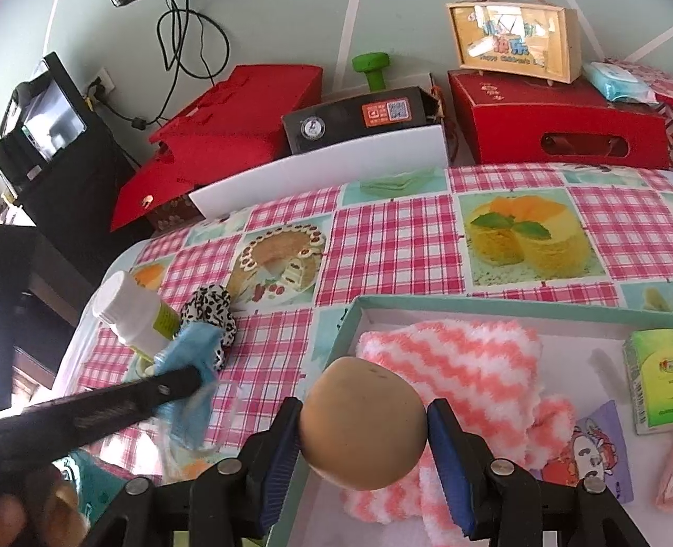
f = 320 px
Relative to the camera, is pixel (589, 368) farther off than pixel (526, 261)? (Y/N) N
What's the range from the camera to pixel (384, 546)? Approximately 12.9 cm
Which is further off, pixel (529, 317) or pixel (222, 298)? Pixel (222, 298)
Estimate the real-world distance between pixel (288, 328) and pixel (529, 317). Approximately 18.7 cm
Is pixel (288, 328) more than 20 cm from where the picture was taken? (Y/N) Y
